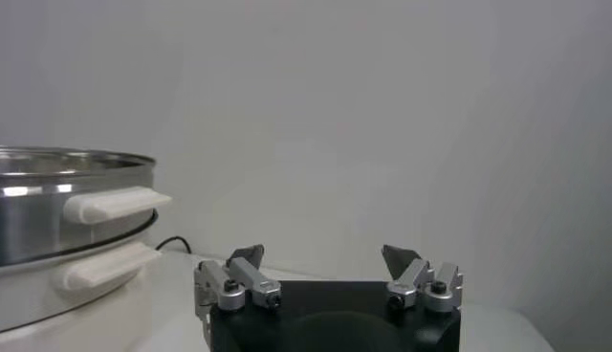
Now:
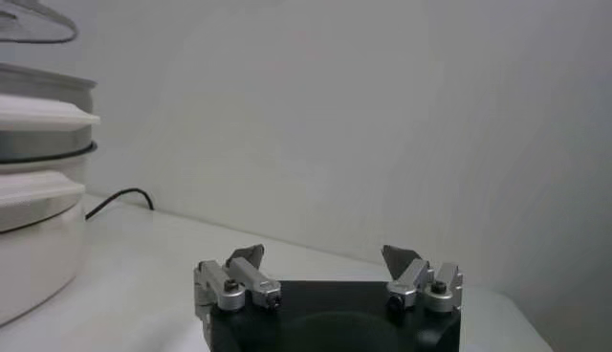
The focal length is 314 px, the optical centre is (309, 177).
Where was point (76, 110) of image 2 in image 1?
[152, 194]
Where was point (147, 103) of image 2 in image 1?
[182, 159]
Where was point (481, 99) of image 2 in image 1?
[479, 140]
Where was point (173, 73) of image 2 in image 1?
[204, 131]
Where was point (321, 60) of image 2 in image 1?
[335, 114]
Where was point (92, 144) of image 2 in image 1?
[154, 213]
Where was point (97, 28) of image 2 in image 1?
[135, 96]
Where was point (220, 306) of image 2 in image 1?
on the gripper
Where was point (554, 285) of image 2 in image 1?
[564, 302]
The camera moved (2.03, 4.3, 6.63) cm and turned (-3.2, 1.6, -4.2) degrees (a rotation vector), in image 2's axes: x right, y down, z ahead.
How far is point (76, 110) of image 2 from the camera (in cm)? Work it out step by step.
Same point in image 1: (152, 194)
Lens distortion: small
Without the rotation = (152, 194) rotated by (3.2, -1.6, 4.2) degrees = (141, 165)
Parallax in x = 141 - 76 = 65 px
Pixels from centre = 141 - 309 = -168 px
Depth = (focal length * move right - pixels from centre * move ahead) / parallax = (314 * 2.03 - (-168) * 6.63) / 65 = (637.42 - (-1113.84)) / 65 = 1751.26 / 65 = 26.9 cm
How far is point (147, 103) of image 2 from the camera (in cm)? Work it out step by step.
Same point in image 1: (182, 159)
Lens distortion: small
Without the rotation = (182, 159) rotated by (3.2, -1.6, 4.2) degrees = (173, 131)
Parallax in y = 131 - 103 = 28 px
Pixels from centre = 131 - 177 = -46 px
Depth = (focal length * move down - pixels from centre * move ahead) / parallax = (314 * 4.3 - (-46) * 6.63) / 28 = (1350.2 - (-304.98)) / 28 = 1655.18 / 28 = 59.1 cm
